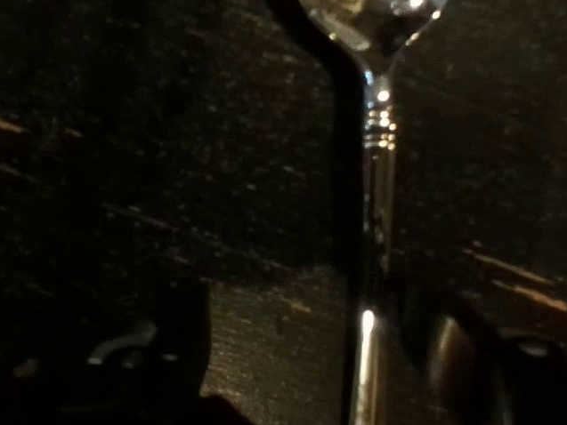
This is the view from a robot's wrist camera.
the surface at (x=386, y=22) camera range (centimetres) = 15.3
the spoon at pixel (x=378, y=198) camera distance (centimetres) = 16.7
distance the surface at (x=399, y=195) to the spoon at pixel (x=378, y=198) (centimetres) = 0.6
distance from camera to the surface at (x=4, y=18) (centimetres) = 14.3
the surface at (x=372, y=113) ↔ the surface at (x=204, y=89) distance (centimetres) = 4.0
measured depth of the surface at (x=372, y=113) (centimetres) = 16.1
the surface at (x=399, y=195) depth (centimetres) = 16.9
